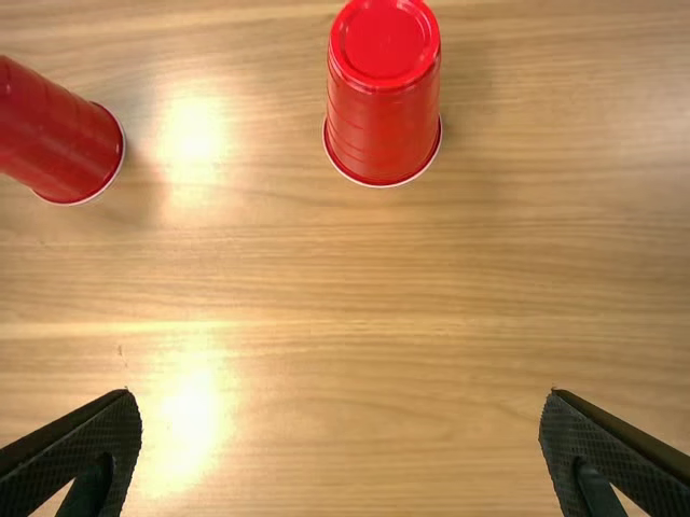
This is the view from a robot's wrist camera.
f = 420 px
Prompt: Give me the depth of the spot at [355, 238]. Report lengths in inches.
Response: 13.1 inches

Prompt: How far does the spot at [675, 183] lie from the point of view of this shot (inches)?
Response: 12.4 inches

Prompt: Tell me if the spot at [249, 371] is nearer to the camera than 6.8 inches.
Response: Nope

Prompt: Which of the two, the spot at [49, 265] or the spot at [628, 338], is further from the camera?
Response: The spot at [49, 265]

